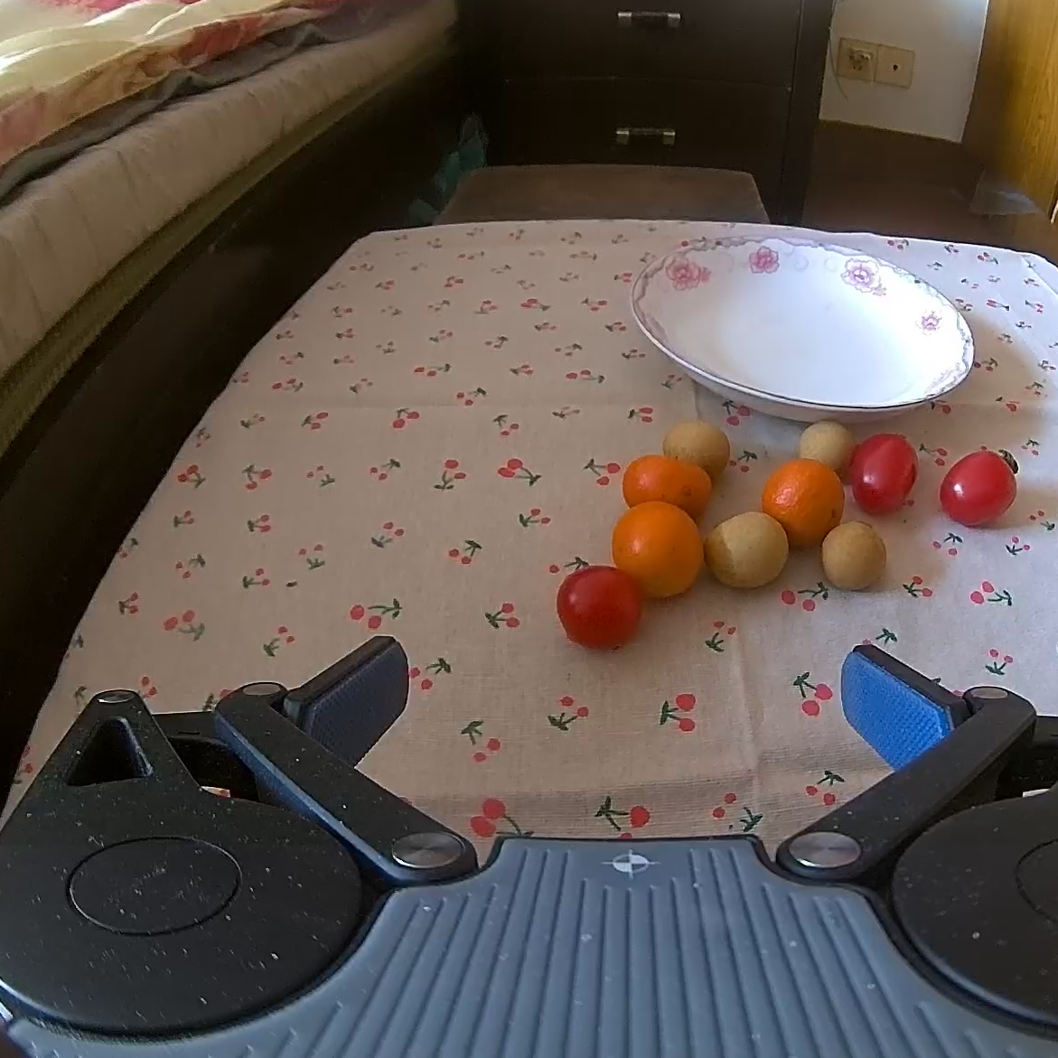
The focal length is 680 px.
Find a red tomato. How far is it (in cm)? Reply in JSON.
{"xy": [598, 603], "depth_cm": 22.0}
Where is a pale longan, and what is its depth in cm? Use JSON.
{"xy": [699, 444], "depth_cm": 28.0}
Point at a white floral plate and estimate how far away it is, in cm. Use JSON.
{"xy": [804, 330], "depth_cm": 37.7}
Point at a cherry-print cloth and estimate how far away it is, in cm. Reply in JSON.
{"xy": [407, 464], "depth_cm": 29.3}
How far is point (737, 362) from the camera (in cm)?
35.1
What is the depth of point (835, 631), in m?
0.238
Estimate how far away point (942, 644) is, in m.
0.233
